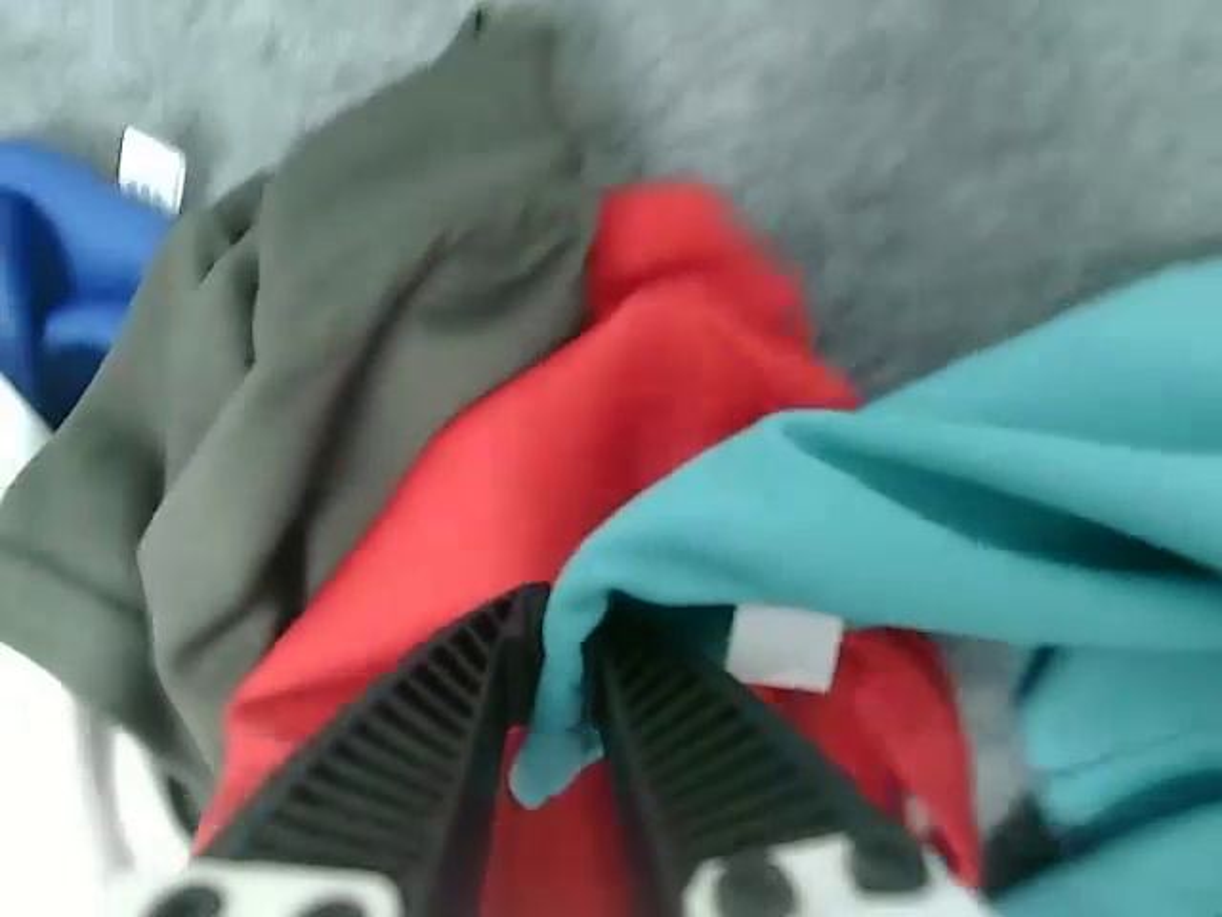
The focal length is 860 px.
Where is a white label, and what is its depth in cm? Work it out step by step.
Location: (149, 163)
Endpoints: (121, 155), (183, 185)
Apparent size = √((183 − 121)² + (185 − 155)²) = 69 px
True size ≈ 1.6 cm
Depth = focal length × true size / apparent size = 860 × 1.6 / 69 = 19.9 cm
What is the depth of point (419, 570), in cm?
13.8
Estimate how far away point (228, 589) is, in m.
0.140
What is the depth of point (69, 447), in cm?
17.5
